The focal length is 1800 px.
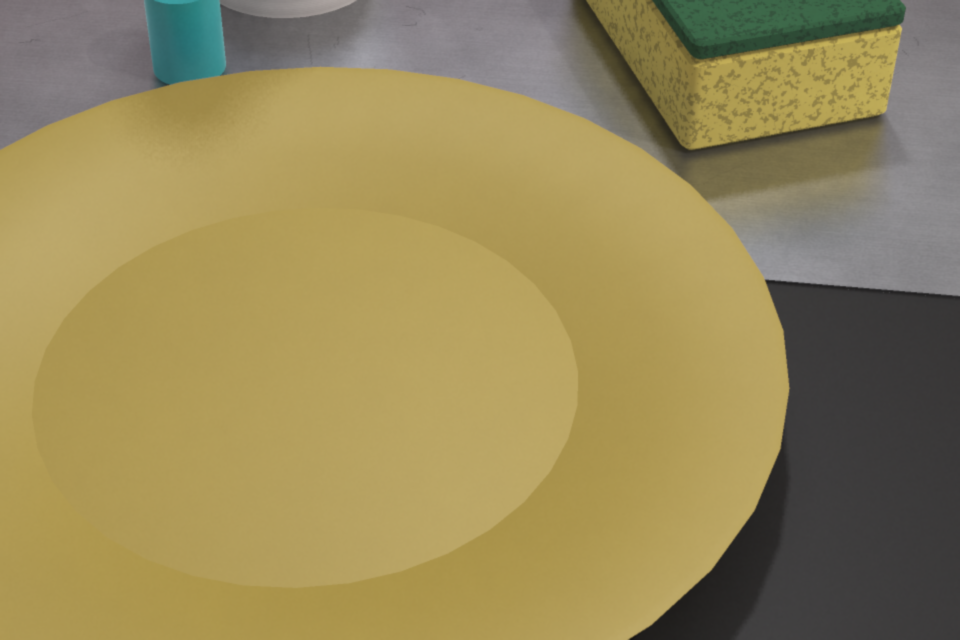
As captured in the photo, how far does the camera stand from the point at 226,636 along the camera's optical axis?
0.378 meters

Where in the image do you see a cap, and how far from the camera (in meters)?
[185, 39], 0.534 meters

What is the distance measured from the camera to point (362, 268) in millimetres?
477

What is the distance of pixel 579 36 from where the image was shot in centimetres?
56.8

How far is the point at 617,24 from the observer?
55.5 cm

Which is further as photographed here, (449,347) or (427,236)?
(427,236)

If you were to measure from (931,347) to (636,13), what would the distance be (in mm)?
141

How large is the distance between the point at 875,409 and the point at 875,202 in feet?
0.271

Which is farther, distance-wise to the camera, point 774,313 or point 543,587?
point 774,313

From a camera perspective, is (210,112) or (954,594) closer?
(954,594)

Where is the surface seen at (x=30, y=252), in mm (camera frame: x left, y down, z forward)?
(118, -18, 471)

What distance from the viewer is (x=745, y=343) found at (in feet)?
1.442

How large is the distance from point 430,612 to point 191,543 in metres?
0.060

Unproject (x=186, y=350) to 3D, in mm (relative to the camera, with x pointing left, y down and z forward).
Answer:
(74, 8, 453)

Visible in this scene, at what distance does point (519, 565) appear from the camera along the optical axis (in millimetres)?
394

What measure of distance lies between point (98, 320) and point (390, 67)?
14.0 cm

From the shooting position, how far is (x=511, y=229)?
0.485 metres

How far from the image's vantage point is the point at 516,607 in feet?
1.255
